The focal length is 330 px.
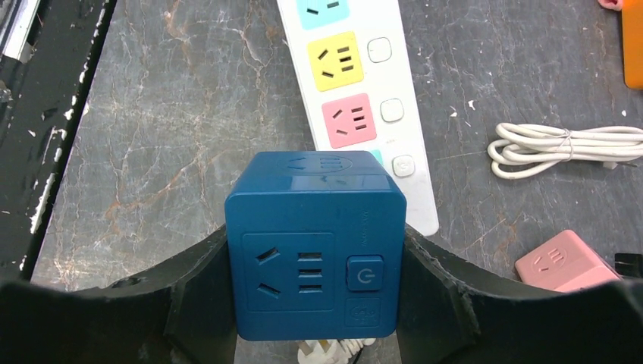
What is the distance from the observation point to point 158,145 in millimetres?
271

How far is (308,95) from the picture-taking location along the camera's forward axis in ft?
0.765

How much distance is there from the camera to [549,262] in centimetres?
28.3

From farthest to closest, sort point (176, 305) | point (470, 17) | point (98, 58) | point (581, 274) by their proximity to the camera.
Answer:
point (470, 17), point (98, 58), point (581, 274), point (176, 305)

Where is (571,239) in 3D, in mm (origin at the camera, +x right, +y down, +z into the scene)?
(220, 49, 284)

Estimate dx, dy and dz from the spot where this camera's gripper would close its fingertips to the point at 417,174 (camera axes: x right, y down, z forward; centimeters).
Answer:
(7.8, -2.4, 10.7)

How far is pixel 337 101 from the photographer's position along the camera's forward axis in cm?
23.3

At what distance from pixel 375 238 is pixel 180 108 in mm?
236

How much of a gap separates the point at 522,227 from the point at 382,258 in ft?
0.942

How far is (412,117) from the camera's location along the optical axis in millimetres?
235

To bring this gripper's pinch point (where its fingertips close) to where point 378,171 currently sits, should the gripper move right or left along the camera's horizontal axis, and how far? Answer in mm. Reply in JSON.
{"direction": "right", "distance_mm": 24}

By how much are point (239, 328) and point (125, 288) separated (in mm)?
57

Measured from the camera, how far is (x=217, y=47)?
0.296 m

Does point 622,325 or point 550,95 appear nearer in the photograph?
point 622,325

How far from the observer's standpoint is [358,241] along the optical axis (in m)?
0.106

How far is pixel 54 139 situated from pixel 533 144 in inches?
16.15

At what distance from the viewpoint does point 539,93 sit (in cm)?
36.1

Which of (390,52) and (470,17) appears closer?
(390,52)

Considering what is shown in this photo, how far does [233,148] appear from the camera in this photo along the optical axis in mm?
284

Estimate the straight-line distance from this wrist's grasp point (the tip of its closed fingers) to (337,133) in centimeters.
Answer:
10.5

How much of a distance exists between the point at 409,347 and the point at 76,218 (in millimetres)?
262

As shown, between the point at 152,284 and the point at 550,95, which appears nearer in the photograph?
the point at 152,284

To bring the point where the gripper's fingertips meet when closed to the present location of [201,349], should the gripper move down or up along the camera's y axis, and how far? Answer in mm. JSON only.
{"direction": "down", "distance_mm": 26}

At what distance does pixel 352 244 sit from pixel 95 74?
27.9 cm

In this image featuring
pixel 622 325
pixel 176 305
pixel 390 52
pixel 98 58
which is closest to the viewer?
pixel 622 325

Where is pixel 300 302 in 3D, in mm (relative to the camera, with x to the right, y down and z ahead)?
(-7, 41, 111)

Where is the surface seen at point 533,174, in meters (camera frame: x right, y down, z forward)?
(0.210, -0.009, 0.319)
